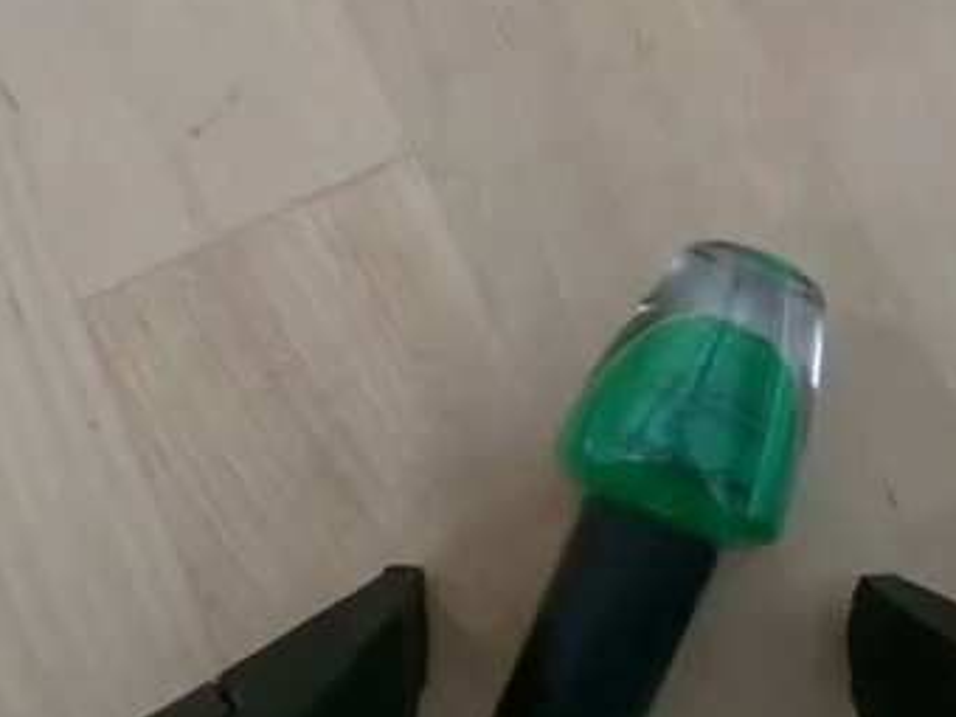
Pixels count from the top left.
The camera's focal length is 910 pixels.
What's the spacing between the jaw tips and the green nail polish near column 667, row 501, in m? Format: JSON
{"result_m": 0.021}
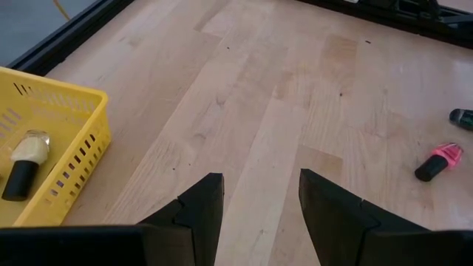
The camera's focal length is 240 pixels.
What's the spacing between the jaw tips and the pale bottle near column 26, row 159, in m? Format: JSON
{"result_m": 0.210}
